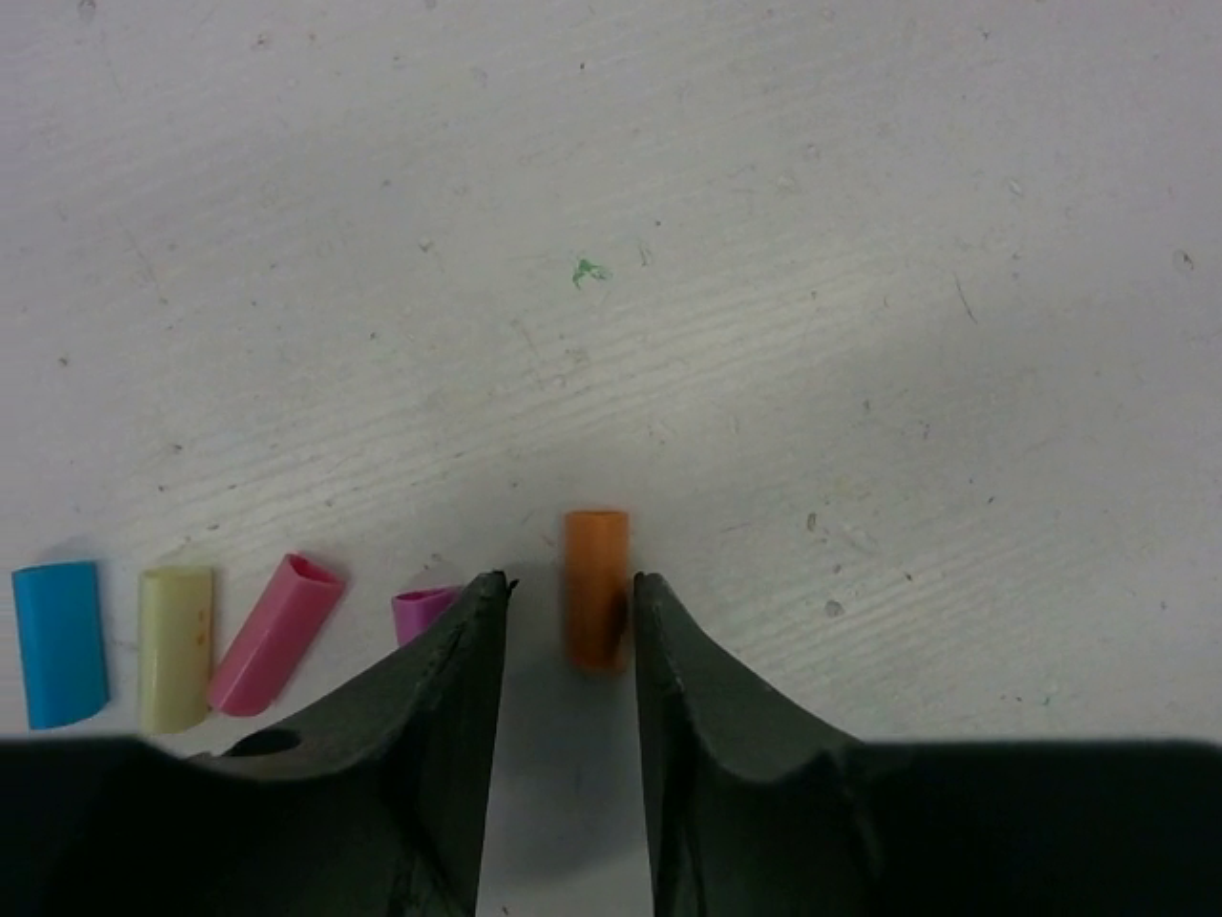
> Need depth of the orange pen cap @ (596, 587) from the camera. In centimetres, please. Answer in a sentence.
The orange pen cap @ (596, 587) is at a depth of 14.7 centimetres.
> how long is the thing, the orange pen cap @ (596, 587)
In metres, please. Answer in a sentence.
The length of the orange pen cap @ (596, 587) is about 0.032 metres.
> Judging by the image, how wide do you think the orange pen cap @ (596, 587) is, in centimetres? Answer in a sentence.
From the image, the width of the orange pen cap @ (596, 587) is estimated at 1.3 centimetres.
